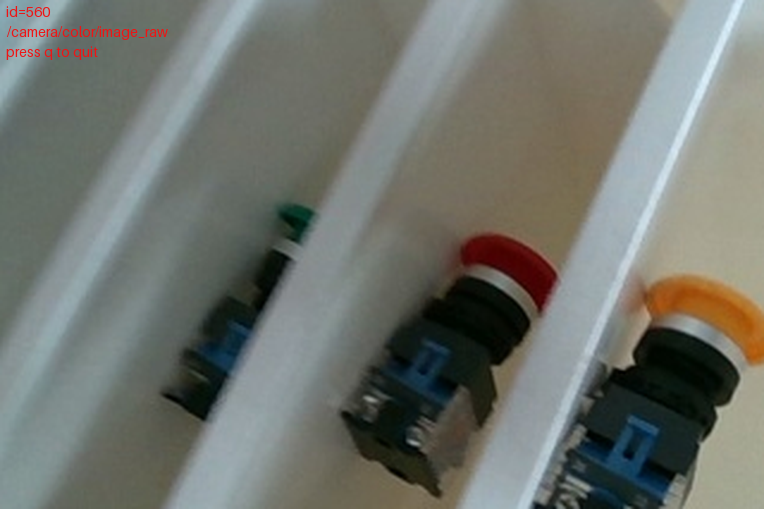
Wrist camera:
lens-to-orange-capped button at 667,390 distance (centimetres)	21.1
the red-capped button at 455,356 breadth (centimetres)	2.8
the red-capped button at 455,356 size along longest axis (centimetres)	6.9
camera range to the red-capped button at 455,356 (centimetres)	23.1
